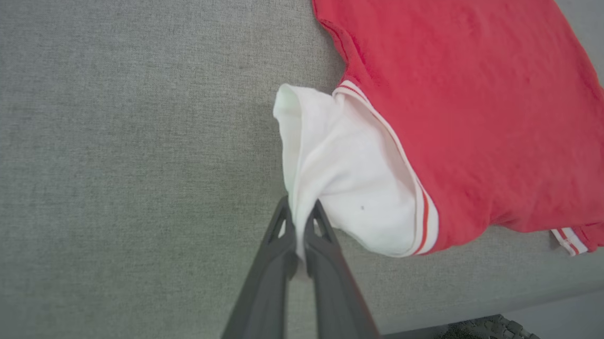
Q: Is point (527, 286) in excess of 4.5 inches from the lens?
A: Yes
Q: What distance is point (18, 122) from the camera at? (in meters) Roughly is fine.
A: 0.13 meters from the camera.
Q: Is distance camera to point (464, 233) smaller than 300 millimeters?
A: Yes
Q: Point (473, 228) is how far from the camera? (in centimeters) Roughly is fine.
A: Close to 17 centimeters.
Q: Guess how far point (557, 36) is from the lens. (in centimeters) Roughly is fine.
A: I'd estimate 24 centimeters.
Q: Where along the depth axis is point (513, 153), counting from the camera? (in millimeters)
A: Approximately 199 millimeters.
